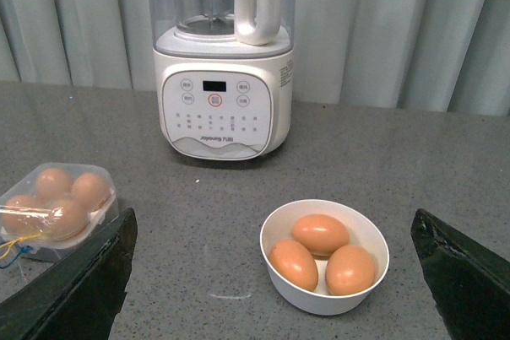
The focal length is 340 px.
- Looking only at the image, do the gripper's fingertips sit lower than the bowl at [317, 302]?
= no
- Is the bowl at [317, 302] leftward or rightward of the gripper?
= right
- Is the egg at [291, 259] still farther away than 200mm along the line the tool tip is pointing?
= no
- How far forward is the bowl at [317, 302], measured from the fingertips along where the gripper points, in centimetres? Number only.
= 10.4
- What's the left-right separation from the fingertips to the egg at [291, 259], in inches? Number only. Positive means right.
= 1.6
